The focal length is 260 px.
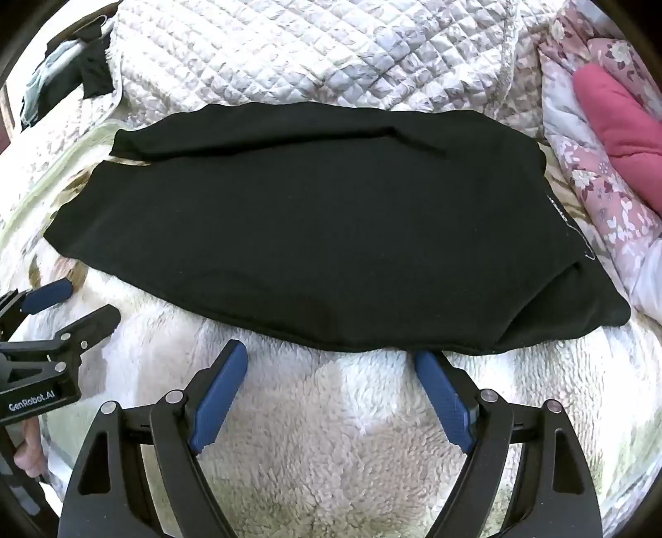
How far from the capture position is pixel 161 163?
0.238 meters

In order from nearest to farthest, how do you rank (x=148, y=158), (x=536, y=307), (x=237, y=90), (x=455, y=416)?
(x=455, y=416), (x=536, y=307), (x=148, y=158), (x=237, y=90)

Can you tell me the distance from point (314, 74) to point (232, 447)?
439mm

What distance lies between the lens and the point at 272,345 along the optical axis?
115 millimetres

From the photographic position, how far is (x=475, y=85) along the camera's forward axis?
25.9cm

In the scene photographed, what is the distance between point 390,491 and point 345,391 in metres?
0.050

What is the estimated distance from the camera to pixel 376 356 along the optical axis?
10.9 cm

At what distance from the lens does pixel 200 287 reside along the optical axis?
0.422 feet

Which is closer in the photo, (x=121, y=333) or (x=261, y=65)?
(x=121, y=333)

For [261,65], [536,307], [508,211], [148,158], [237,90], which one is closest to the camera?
[536,307]

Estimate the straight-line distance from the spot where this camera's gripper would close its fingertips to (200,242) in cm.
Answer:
10.4

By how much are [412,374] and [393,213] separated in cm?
9.4

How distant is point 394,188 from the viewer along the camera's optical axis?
0.163 meters

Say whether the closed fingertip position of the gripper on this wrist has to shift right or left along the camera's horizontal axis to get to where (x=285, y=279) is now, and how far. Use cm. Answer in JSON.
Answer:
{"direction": "left", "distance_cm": 2.3}

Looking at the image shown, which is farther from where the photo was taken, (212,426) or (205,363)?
(205,363)

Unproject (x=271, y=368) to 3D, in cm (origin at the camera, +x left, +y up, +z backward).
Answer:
(2.6, -4.2, -10.9)

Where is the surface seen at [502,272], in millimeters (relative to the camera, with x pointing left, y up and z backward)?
(-91, 2, -111)

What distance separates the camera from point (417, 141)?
19.6 centimetres

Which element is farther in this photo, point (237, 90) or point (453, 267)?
point (237, 90)

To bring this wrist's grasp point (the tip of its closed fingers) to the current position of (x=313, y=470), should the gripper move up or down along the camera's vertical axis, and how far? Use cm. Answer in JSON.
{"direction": "down", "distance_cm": 4.1}

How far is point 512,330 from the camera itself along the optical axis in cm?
9.1

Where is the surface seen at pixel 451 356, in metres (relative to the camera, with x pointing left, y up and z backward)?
(-0.058, -0.038, -0.106)

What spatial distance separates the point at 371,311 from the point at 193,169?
0.225 metres

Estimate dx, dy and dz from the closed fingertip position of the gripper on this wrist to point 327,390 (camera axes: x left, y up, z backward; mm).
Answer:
(2, -12, 28)

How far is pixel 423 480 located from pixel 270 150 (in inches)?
10.53

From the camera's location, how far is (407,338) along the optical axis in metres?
0.103

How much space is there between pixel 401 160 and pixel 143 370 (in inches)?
8.89
